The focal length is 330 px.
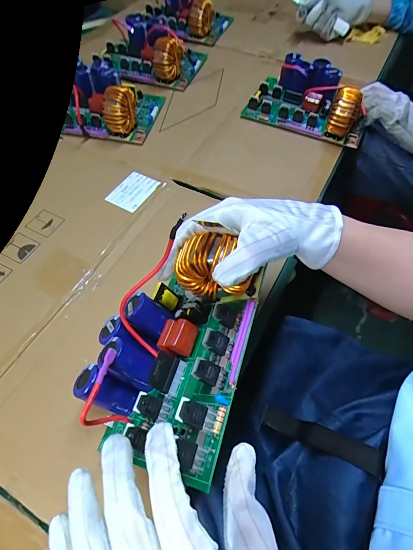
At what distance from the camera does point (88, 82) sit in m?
0.543

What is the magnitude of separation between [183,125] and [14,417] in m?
0.484

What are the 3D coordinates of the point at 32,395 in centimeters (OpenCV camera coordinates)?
(-16.9, 11.8, 32.2)

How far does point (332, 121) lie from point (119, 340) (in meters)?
0.445

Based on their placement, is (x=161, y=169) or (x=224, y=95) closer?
(x=161, y=169)

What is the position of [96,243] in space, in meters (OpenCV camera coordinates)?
(-0.141, -0.041, 0.422)

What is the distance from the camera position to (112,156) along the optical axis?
0.512 m

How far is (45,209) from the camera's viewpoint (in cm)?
44.9

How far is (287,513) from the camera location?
33.2 centimetres

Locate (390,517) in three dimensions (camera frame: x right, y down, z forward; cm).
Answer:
(13.1, 17.3, 23.6)

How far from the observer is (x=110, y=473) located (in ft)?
0.649

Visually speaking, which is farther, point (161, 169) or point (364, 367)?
point (161, 169)

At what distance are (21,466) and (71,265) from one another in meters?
0.214

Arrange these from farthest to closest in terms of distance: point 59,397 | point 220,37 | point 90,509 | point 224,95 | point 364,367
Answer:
point 220,37, point 224,95, point 364,367, point 59,397, point 90,509

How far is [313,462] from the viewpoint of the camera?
0.361m

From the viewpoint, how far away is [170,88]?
0.606 m

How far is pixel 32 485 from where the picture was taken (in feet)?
0.934

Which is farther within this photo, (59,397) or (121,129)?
(121,129)

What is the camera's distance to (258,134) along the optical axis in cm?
52.4

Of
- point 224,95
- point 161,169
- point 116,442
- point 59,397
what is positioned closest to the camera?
point 116,442

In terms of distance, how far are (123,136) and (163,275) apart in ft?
1.122

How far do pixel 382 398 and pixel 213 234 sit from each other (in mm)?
302

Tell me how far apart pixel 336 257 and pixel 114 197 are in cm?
30.8
